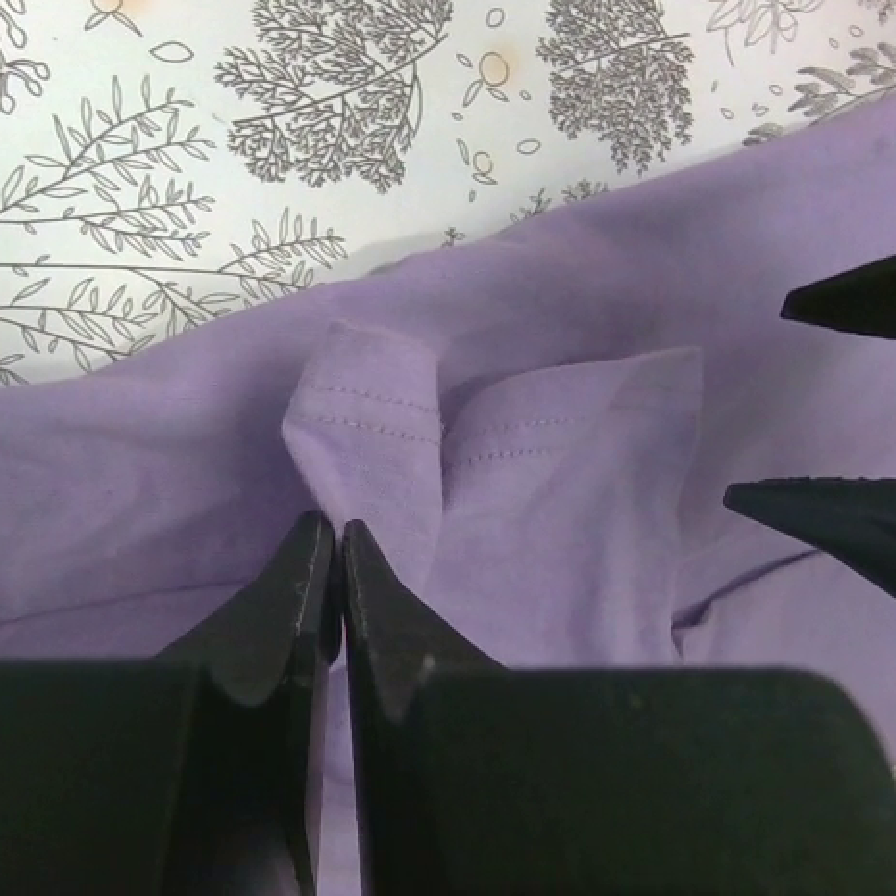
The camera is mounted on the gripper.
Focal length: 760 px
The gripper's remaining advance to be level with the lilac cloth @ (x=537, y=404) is 1.9 inches.
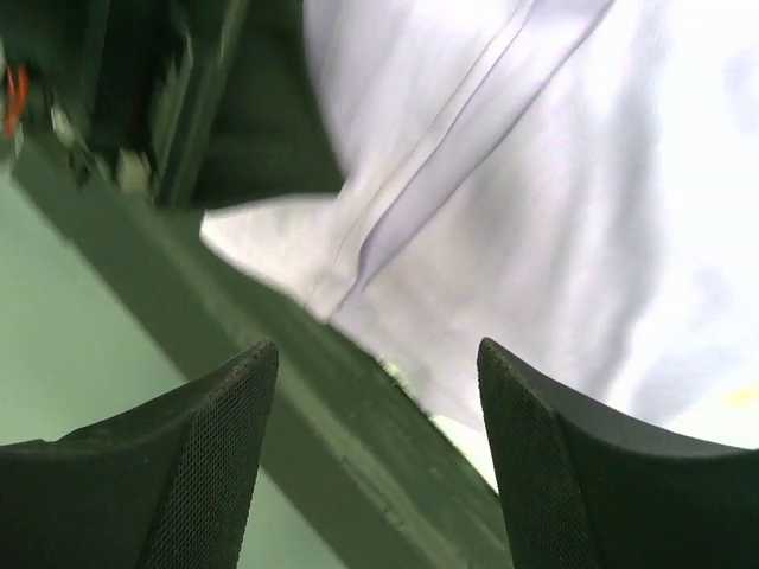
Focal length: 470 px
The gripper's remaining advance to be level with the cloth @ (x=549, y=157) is 3.1 inches.
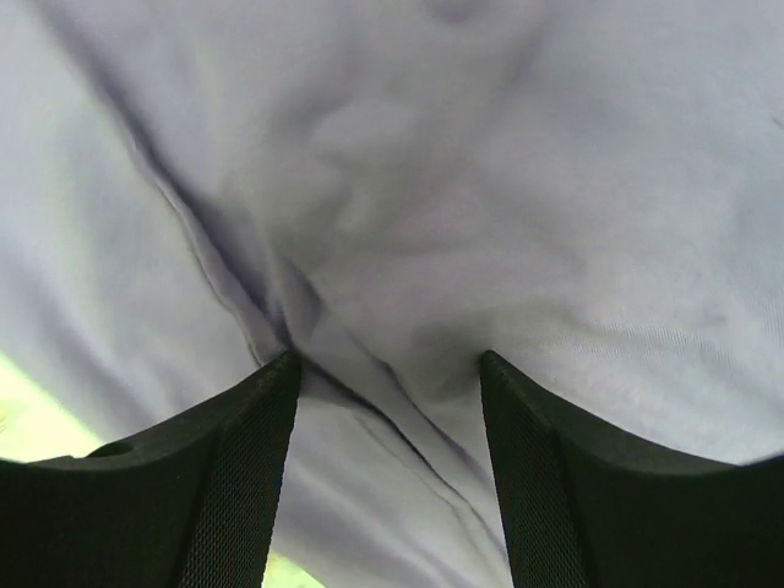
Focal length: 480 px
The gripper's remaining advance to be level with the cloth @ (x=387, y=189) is 1.1 inches.
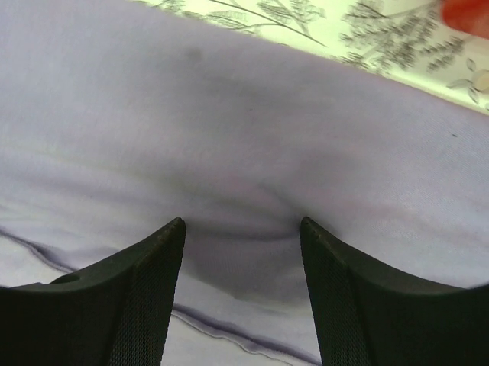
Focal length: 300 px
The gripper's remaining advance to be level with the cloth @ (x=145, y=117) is 1.5 inches.
